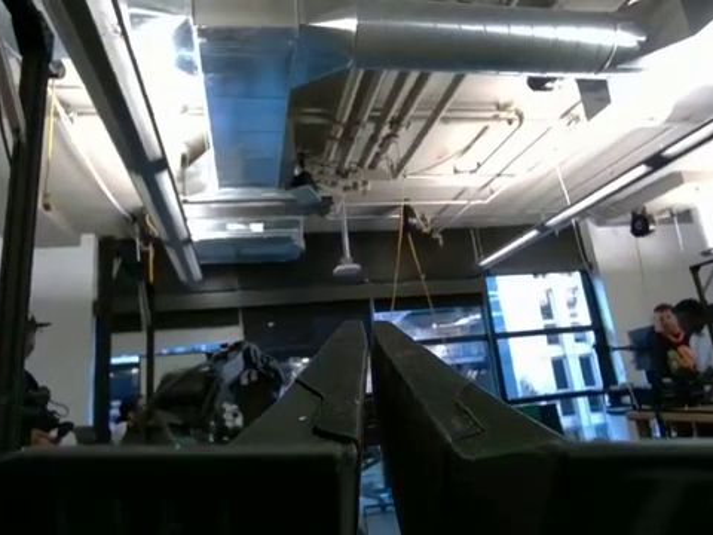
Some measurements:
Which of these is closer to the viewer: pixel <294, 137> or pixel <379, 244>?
pixel <294, 137>
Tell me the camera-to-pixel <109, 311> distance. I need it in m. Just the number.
4.17
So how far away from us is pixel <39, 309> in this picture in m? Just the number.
3.72
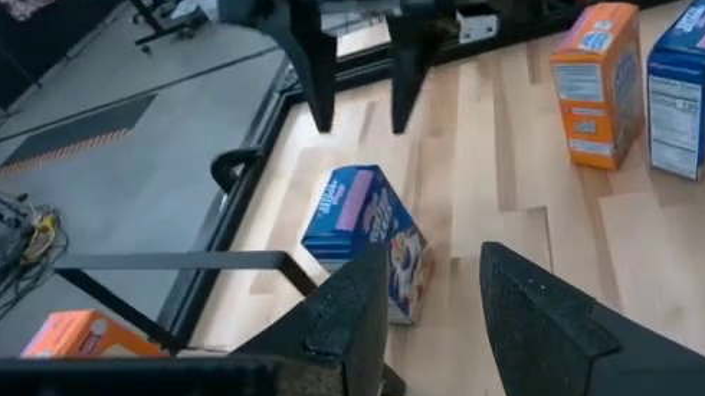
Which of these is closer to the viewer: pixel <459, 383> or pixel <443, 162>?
pixel <459, 383>
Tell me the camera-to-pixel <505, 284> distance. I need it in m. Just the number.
0.08
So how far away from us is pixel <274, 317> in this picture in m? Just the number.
0.46
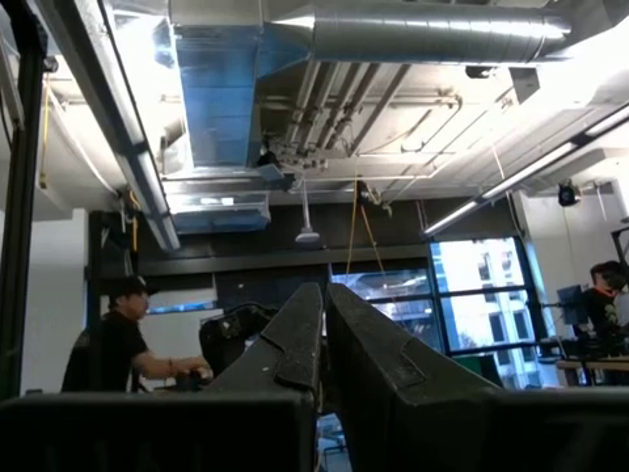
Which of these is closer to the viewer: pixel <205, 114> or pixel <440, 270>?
pixel <205, 114>
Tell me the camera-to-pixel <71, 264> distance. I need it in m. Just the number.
3.93
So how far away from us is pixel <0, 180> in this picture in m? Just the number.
3.32
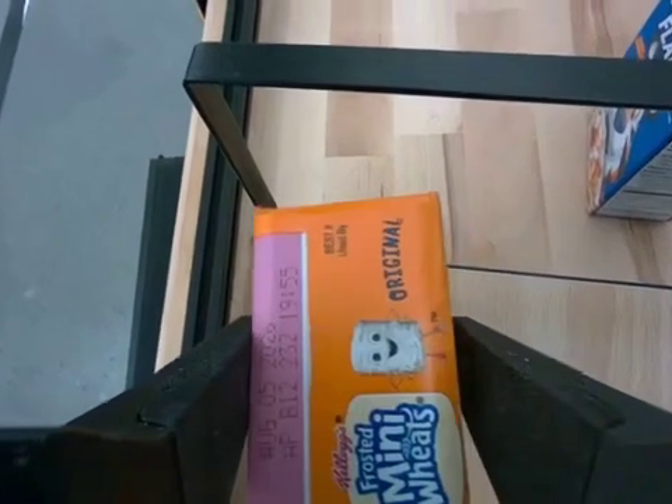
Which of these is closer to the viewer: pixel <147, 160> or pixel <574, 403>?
pixel <574, 403>
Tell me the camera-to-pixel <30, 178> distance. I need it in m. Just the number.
1.31
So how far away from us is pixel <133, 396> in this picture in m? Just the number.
0.06
